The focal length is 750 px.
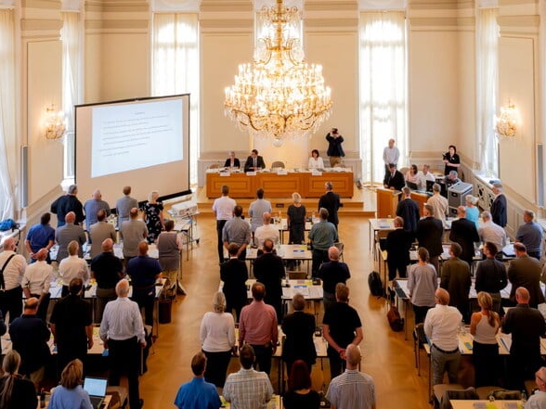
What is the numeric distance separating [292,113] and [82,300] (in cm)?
447

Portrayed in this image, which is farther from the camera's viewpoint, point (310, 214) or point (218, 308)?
point (310, 214)

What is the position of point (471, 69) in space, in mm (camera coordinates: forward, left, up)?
(18480, -4893, 3346)

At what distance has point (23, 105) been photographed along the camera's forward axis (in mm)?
13155

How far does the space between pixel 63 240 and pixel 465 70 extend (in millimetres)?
12109

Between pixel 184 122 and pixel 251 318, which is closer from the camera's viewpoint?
pixel 251 318

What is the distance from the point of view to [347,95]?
19.8 metres

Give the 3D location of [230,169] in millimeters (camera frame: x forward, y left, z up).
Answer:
(18255, 1023, 856)

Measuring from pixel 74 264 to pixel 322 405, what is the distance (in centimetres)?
396

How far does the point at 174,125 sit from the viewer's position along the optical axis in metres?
15.7

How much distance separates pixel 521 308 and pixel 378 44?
13.6 metres

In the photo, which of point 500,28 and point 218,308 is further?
point 500,28

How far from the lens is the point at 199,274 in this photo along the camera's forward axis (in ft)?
42.7

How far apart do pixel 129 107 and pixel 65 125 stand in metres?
1.58

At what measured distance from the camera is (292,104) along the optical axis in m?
11.0

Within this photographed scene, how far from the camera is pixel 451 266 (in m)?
9.21

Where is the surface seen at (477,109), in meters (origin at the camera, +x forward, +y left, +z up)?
(17.76, -4.86, 2.25)

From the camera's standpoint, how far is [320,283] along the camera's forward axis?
9.87 metres

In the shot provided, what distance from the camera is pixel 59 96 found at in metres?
15.2

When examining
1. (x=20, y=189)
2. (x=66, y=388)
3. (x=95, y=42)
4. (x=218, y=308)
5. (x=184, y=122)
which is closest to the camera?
(x=66, y=388)

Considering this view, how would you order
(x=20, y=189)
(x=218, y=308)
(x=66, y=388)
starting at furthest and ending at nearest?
1. (x=20, y=189)
2. (x=218, y=308)
3. (x=66, y=388)

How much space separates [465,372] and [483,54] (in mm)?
10790

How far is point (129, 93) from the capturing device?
2024cm
